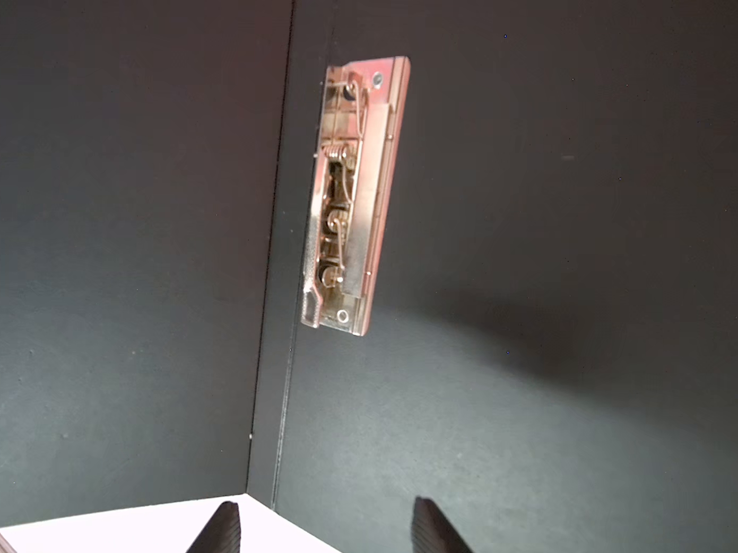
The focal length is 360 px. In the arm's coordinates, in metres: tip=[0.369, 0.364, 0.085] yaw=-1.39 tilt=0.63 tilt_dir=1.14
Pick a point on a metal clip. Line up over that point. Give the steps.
Metal clip: at (351, 192)
Going straight down, the gripper lands at: (398, 427)
Offset right in the image ≈ -0.020 m
Offset up in the image ≈ 0.090 m
Image right, in the arm's axes = (cos(yaw), sin(yaw)) = (cos(-1.39), sin(-1.39)) = (0.180, -0.984)
Image up, in the arm's axes = (-sin(yaw), cos(yaw)) = (0.984, 0.180)
Move = offset right × image right + offset up × image up = -0.020 × (0.180, -0.984) + 0.090 × (0.984, 0.180) = (0.085, 0.036) m
New position = tip + move = (0.369, 0.364) + (0.085, 0.036) = (0.454, 0.400) m
Length of the move = √(0.085² + 0.036²) = 0.092 m
Lined up before the move (within 0.02 m)? 0.092 ≥ 0.02, so no
